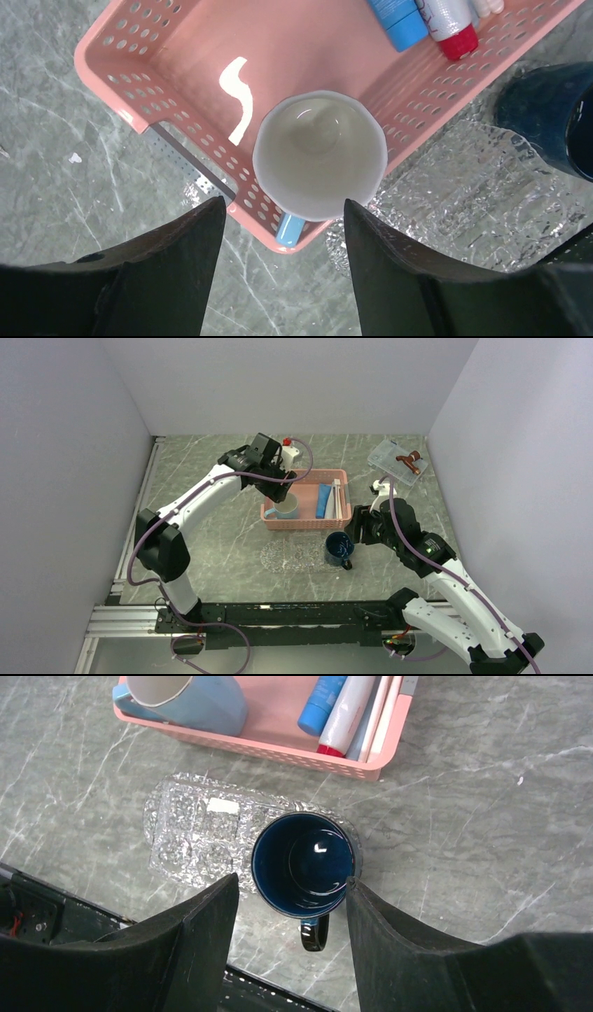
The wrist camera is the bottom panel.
fingertip approach distance the dark blue mug at (304, 861):
11.5 cm
axial distance tip to the white red-capped tube at (346, 718):
20.9 cm
gripper advance to level with the tray at (189, 830):
11.0 cm
the tray at (189, 830) left/right from fingers:
left by 10.1 cm
